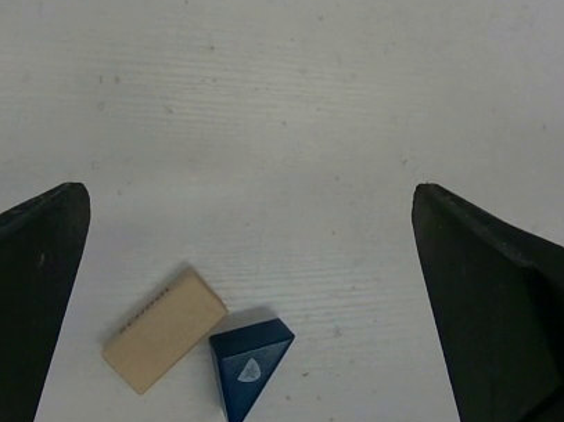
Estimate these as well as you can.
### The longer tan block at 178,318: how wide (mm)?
30 millimeters

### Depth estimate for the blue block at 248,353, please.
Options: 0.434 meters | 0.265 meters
0.265 meters

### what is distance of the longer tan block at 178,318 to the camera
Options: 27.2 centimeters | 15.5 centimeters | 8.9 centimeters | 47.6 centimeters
27.2 centimeters

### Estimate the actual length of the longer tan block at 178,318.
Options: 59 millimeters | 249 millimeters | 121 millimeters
59 millimeters

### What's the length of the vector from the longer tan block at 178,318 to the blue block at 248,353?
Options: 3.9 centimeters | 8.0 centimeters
3.9 centimeters

